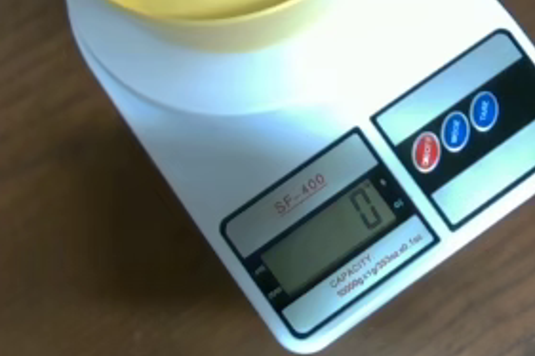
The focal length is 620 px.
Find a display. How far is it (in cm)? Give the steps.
Pixel: (355, 219)
Opposite edges: (274, 275), (383, 198)
Span in pixels = sqrt((383 - 274)^2 + (275 - 198)^2) = 133 px
Real span: about 5.2 cm
Distance = focal length * real span / span in pixels = 620 * 5.2 / 133 = 24.2 cm
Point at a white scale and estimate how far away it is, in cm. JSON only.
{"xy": [351, 143], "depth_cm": 24.2}
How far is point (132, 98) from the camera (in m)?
0.248
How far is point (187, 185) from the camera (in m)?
0.241
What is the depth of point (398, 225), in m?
0.240
